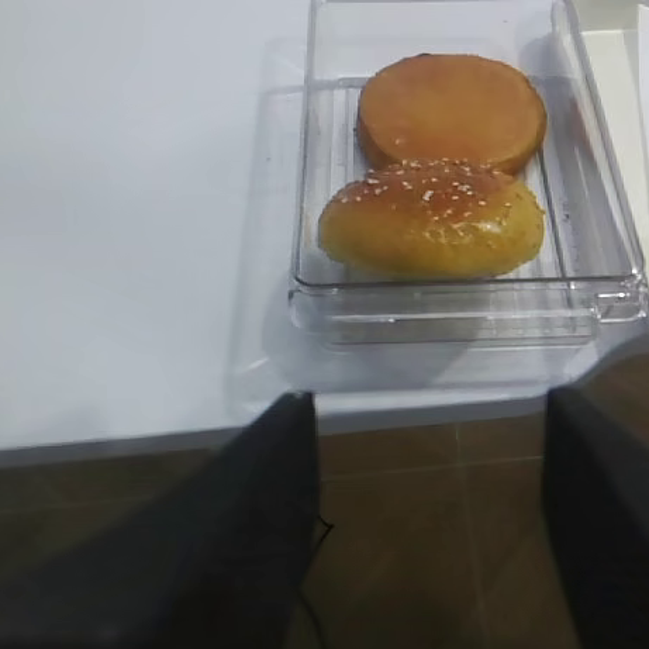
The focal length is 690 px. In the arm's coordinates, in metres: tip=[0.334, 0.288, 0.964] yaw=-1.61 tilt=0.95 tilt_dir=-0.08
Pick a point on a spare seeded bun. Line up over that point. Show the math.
Spare seeded bun: pixel (434, 218)
Spot straight below the gripper: (402, 609)
Offset right in the image ≈ 0.008 m
Offset up in the image ≈ 0.122 m
Image right, in the arm's axes = (cos(yaw), sin(yaw)) = (cos(-1.61), sin(-1.61)) = (-0.039, -0.999)
Image up, in the arm's axes = (-sin(yaw), cos(yaw)) = (0.999, -0.039)
Move = offset right * image right + offset up * image up = 0.008 * (-0.039, -0.999) + 0.122 * (0.999, -0.039) = (0.122, -0.013) m
Goal = tip + move = (0.334, 0.288) + (0.122, -0.013) = (0.456, 0.275) m
Distance to move = sqrt(0.122^2 + (-0.013)^2) = 0.123 m
Lined up before the move (within 0.02 m)? 0.123 >= 0.02, so no
